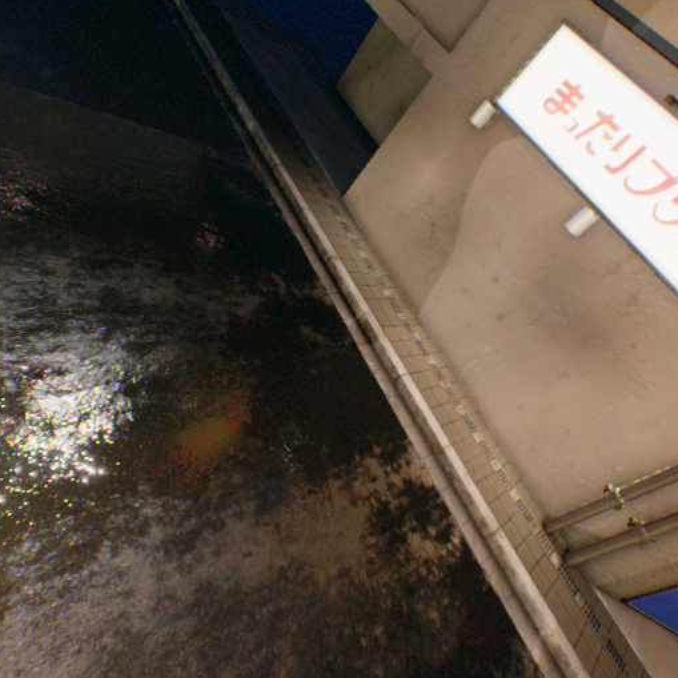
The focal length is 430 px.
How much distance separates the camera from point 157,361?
5052 mm

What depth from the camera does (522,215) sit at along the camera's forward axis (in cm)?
729

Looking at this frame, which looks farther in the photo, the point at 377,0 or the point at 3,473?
the point at 377,0

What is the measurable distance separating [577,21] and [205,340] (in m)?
7.62

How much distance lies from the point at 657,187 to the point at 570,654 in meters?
6.57

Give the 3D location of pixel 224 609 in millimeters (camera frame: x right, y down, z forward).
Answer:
(-1002, 2398, 3937)

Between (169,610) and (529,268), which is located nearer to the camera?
(169,610)

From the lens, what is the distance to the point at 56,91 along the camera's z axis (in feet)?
22.7

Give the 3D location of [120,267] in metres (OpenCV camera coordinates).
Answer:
(-2.73, -0.92, 5.56)

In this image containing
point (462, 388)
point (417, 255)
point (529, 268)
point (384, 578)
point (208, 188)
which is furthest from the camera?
point (417, 255)

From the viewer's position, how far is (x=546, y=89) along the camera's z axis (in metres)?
6.68

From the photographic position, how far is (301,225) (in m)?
8.81

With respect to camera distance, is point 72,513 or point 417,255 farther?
point 417,255

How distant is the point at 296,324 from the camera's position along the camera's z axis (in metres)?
6.86

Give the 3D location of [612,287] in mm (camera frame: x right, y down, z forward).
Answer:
(4291, -817, 6378)

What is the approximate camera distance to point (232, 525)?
174 inches

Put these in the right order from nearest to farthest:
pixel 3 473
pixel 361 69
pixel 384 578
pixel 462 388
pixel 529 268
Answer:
pixel 3 473 → pixel 384 578 → pixel 529 268 → pixel 462 388 → pixel 361 69

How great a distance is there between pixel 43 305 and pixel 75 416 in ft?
4.36

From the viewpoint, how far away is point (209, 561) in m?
4.10

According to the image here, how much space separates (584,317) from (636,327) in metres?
0.74

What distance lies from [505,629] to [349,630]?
251 cm

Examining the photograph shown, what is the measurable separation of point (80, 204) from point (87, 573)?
4487mm

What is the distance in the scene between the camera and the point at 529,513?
703 centimetres
